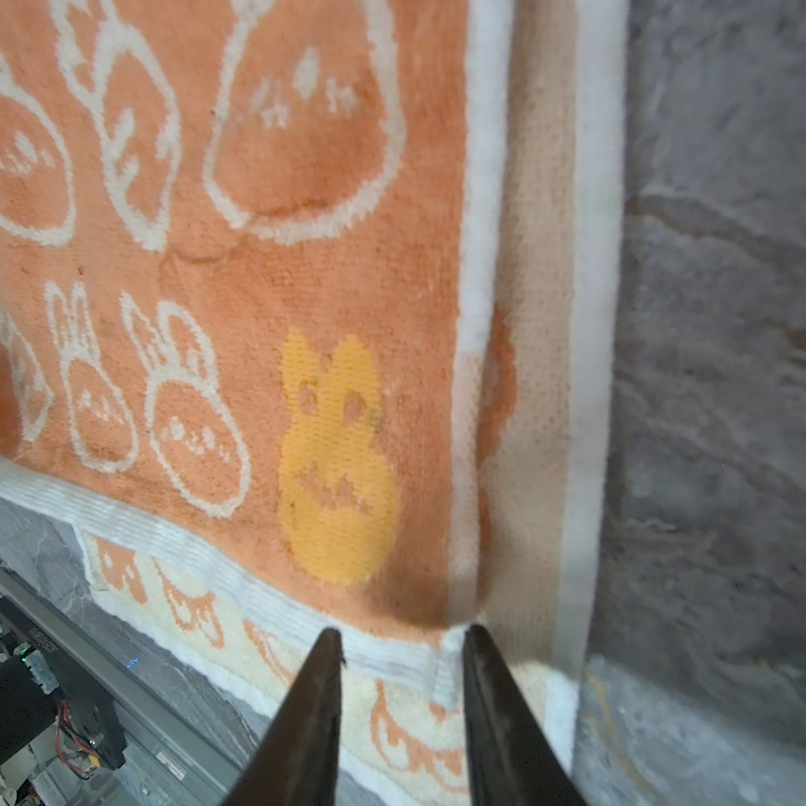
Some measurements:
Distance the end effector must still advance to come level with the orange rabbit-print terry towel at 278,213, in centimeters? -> About 3.2 cm.
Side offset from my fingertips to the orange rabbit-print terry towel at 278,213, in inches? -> Left: 0.9 in.
